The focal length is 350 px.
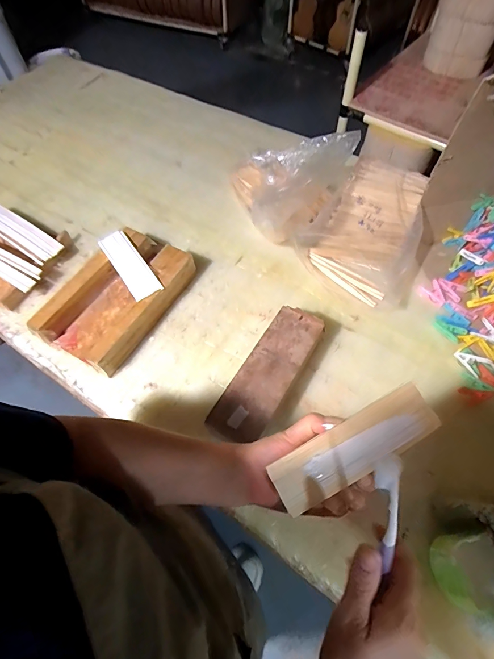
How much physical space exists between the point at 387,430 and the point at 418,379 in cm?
32.6

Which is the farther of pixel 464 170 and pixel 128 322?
pixel 464 170

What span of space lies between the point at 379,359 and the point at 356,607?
440mm

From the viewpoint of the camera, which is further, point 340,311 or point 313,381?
point 340,311

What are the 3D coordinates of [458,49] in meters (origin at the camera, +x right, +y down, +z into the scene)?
(0.596, -0.790, 0.992)

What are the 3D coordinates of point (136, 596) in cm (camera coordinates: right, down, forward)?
(-7.1, 17.1, 22.5)

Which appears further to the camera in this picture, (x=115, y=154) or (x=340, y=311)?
(x=115, y=154)

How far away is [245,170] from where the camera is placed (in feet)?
2.71

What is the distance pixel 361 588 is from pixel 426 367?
448 mm

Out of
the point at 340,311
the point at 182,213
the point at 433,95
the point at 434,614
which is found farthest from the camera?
the point at 433,95

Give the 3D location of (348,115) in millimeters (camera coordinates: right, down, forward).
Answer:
(286, -603, 993)

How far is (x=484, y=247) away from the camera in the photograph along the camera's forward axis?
70.2cm

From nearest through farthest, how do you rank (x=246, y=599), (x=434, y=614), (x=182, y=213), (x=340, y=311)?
(x=434, y=614) < (x=246, y=599) < (x=340, y=311) < (x=182, y=213)

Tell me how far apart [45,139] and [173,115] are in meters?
0.39

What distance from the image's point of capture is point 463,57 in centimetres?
100.5

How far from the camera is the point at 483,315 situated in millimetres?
660

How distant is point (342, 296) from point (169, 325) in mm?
348

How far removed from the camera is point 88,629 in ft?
0.64

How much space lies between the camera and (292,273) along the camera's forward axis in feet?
2.39

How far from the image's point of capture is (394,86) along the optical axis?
1.02 m

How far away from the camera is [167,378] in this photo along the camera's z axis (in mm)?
625

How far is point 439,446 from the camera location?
563mm
